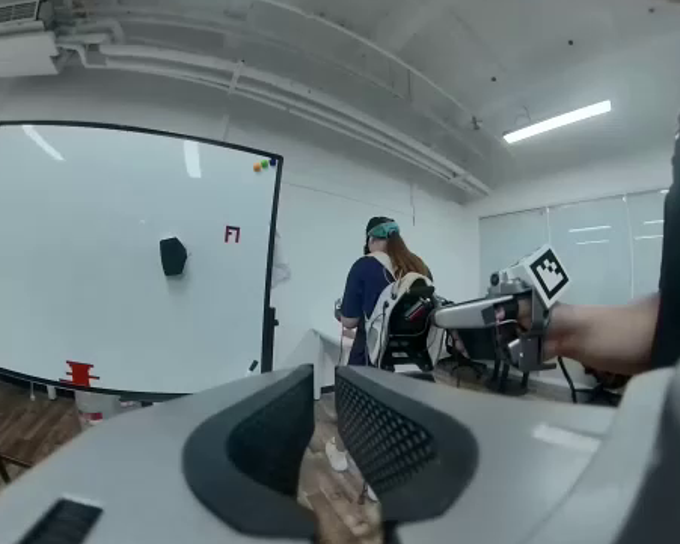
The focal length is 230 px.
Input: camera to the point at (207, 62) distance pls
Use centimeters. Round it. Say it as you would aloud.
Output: one hundred seventeen centimetres
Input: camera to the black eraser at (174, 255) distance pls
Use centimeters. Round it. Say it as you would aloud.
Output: fifty-eight centimetres
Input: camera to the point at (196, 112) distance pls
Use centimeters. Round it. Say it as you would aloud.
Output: one hundred sixty-five centimetres
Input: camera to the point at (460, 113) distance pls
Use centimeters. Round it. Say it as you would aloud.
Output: two hundred fifty-eight centimetres
